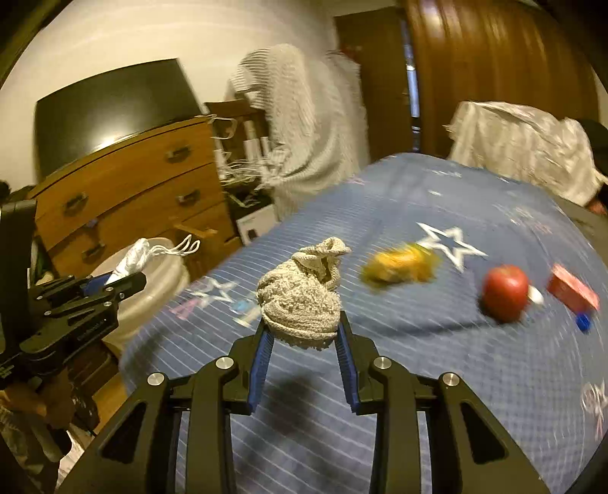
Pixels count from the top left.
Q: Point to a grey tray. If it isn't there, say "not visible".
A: not visible
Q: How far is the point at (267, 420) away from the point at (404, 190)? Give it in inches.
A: 24.5
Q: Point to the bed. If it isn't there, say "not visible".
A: (469, 348)
